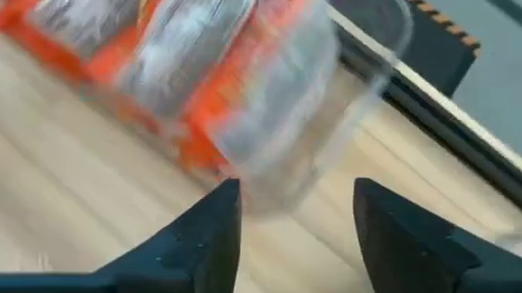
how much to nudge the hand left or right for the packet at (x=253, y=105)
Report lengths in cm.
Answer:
Roughly 1.8 centimeters to the left.
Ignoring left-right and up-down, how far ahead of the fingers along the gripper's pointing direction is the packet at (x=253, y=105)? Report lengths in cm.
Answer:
Still 12.1 centimeters.
